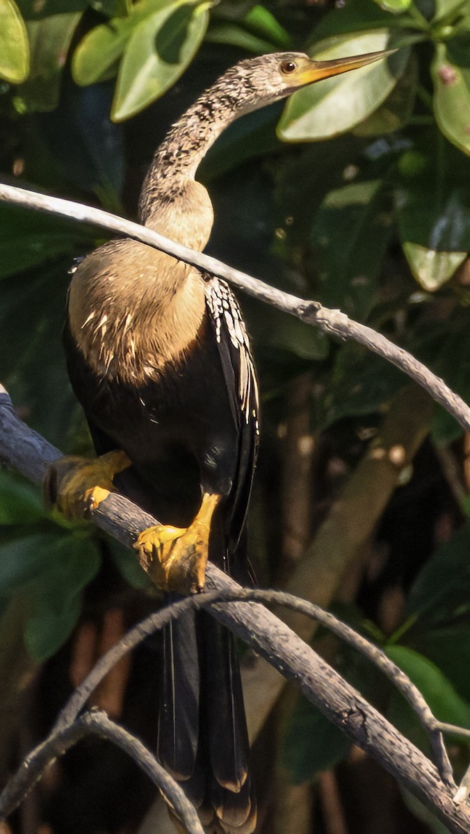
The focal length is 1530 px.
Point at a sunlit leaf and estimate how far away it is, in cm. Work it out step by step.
Position in the image: (343, 89)
Endpoints: (285, 139), (407, 47)
Size in pixels = √((407 − 285)² + (139 − 47)²) = 153 px
Physical size ≈ 12.5 cm
Depth = focal length × physical size ÷ size in pixels = 1530 × 12.5 ÷ 153 = 125.0 cm
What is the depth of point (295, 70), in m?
1.292
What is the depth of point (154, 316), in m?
1.232
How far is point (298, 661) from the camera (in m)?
1.025
